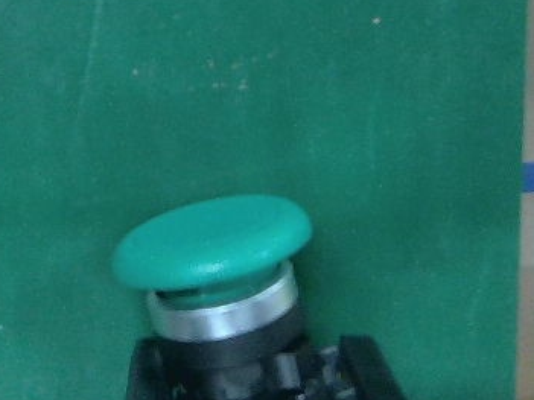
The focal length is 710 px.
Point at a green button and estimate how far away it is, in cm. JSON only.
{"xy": [221, 241], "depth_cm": 13.3}
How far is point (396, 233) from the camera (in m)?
0.15
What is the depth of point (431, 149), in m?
0.15
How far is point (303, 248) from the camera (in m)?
0.15
